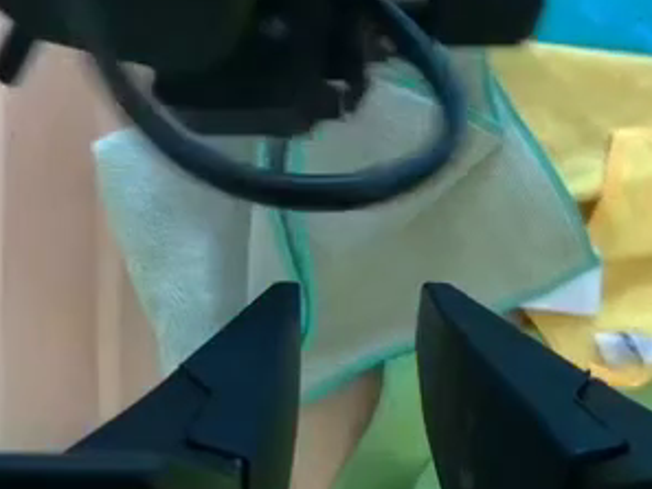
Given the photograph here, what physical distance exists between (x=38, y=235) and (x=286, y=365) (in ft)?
1.025

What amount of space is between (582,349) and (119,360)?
0.231 metres

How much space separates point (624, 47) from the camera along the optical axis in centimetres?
39.8

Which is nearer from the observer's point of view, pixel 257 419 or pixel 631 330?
pixel 257 419

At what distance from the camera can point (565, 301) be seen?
36.2cm

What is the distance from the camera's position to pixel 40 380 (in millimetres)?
350

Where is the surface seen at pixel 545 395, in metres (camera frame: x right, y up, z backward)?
(0.021, -0.015, -0.071)

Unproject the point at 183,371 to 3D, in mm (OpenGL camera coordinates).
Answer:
(-15, -13, -75)

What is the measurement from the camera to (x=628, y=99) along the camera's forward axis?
1.273ft

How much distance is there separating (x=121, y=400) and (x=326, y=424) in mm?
102

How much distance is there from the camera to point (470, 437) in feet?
0.271

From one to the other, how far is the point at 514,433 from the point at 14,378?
0.331m

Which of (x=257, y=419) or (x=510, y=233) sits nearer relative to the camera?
(x=257, y=419)

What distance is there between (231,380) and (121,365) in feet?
0.989

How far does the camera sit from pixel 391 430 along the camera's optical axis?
0.351 metres

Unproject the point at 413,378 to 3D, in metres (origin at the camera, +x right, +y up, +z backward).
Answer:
(0.043, -0.065, -0.357)

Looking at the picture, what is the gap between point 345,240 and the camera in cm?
37.3

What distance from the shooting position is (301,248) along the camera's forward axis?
36.9 cm

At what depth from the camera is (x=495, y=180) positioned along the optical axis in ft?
1.203

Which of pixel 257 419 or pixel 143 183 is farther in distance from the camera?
pixel 143 183

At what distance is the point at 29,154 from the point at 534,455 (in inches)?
13.83
